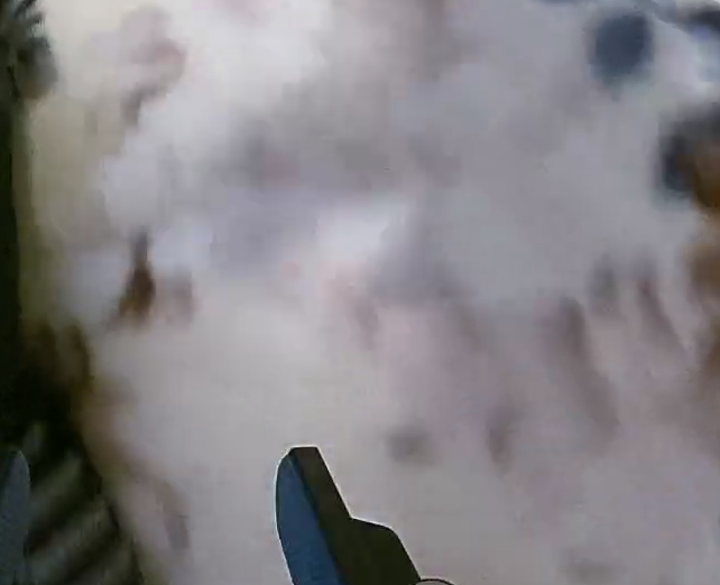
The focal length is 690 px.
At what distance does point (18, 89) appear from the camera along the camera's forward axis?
0.233 m

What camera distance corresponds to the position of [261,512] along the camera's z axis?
0.255 m

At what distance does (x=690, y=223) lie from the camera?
22.1cm

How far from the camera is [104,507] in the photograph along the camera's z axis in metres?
0.259

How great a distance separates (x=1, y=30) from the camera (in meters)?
0.229
